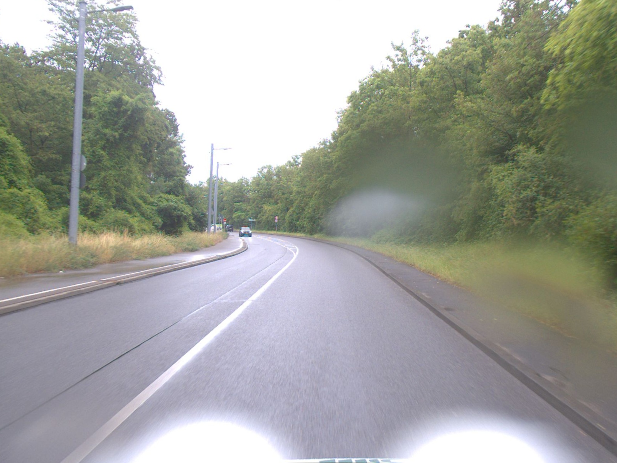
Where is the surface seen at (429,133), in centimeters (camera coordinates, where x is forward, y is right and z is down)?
(4047, 791, -611)

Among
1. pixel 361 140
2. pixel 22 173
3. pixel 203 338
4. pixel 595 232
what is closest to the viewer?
pixel 203 338

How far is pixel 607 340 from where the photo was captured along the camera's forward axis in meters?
7.65

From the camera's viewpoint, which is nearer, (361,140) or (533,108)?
(533,108)

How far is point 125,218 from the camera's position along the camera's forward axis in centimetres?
3729

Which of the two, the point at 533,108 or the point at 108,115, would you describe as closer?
the point at 533,108

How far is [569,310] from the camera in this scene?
912 cm

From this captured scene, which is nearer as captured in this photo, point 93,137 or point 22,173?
point 22,173

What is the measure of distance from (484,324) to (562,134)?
40.8 ft

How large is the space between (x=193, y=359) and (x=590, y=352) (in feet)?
15.6

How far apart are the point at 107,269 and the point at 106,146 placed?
20.4 meters

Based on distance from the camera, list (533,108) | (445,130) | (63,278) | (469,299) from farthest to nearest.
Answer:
(445,130)
(533,108)
(63,278)
(469,299)

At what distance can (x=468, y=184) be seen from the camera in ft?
104

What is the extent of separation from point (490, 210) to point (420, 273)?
21.1 ft

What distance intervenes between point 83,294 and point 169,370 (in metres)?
8.44

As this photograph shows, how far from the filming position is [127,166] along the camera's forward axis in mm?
40315

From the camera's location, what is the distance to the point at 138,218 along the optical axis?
4101cm

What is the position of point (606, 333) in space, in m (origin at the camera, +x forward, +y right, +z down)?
(7.71, 3.76, 1.22)

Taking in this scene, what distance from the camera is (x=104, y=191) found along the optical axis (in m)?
39.2

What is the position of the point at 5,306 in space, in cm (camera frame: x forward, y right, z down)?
(1145, -543, 129)

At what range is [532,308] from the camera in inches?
415

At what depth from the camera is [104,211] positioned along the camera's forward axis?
38.4m

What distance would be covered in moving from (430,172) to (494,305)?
23577 mm
